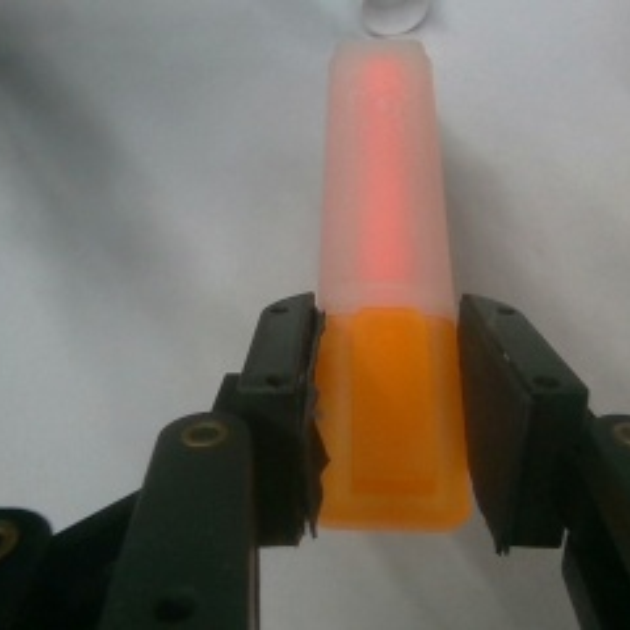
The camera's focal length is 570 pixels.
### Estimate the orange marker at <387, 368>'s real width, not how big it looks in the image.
approx. 0.8 inches

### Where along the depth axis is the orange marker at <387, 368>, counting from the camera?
approx. 3.2 inches

